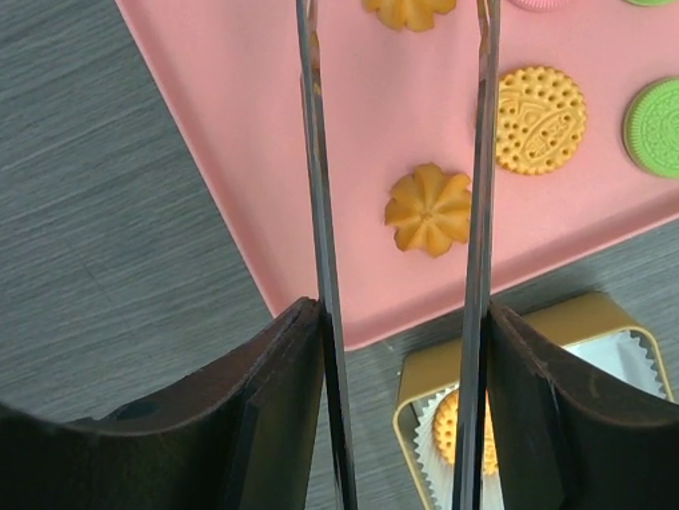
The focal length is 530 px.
Sorting detections by x descending, would the round orange cookie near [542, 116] come after or before an object sitting exactly at the image centre? Before
Which direction, right or left, would a camera pan that heads toward the round orange cookie? Right
